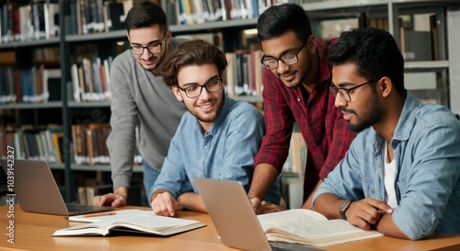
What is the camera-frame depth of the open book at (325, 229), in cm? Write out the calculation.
Edge pixels: (258, 219), (382, 235)
Real size across the line of sight ~ 32.9 cm
Size in pixels = sqrt((382 - 258)**2 + (235 - 219)**2) = 125 px
Focal length ~ 770 px
Distance from the camera = focal length * real size / size in pixels = 770 * 32.9 / 125 = 202.7 cm
